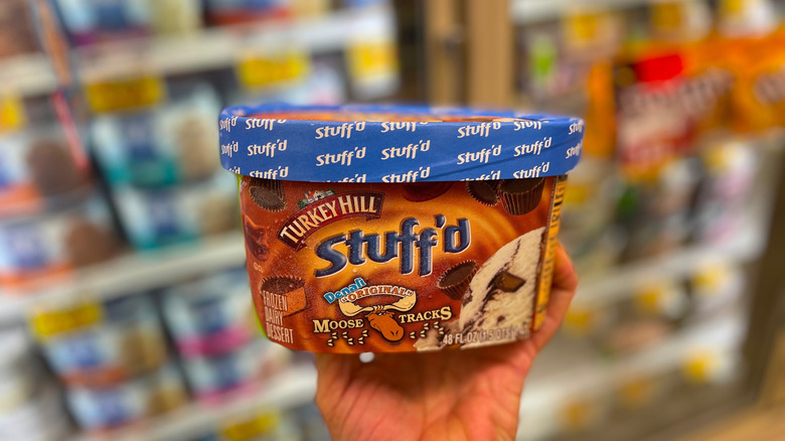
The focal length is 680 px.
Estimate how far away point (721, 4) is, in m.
0.816
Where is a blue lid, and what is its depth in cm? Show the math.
Pixel: (394, 143)
Opposite edges: (221, 140), (581, 146)
Size in pixels = sqrt((581 - 221)^2 + (146 - 140)^2) = 360 px
Physical size: about 17.3 cm
Distance from the camera = focal length * physical size / size in pixels = 680 * 17.3 / 360 = 32.7 cm
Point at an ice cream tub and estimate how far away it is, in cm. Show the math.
Pixel: (398, 223)
Opposite edges: (244, 216), (558, 226)
Size in pixels = sqrt((558 - 244)^2 + (226 - 216)^2) = 314 px
Physical size: about 15.8 cm
Distance from the camera = focal length * physical size / size in pixels = 680 * 15.8 / 314 = 34.2 cm
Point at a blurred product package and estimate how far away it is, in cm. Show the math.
Pixel: (167, 168)
Opposite edges: (153, 106), (183, 241)
Size in pixels = sqrt((183 - 153)^2 + (241 - 106)^2) = 138 px
Physical size: about 12.1 cm
Distance from the camera = focal length * physical size / size in pixels = 680 * 12.1 / 138 = 59.6 cm
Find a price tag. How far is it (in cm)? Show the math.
Pixel: (125, 94)
Opposite edges: (87, 98), (165, 89)
Size in pixels = sqrt((165 - 87)^2 + (98 - 89)^2) = 79 px
Physical size: about 6.5 cm
Distance from the camera = focal length * physical size / size in pixels = 680 * 6.5 / 79 = 55.9 cm
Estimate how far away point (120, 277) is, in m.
0.593
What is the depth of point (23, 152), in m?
0.542
